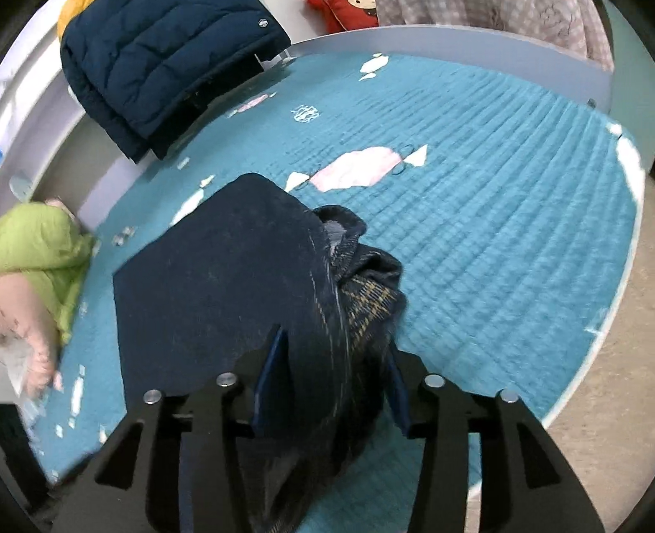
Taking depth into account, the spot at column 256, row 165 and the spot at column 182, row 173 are 297 mm apart.
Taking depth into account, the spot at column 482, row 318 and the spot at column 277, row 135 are 397 mm apart.
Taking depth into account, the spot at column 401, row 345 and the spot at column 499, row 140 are 221 mm apart.
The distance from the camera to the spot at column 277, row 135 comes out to 386 mm.
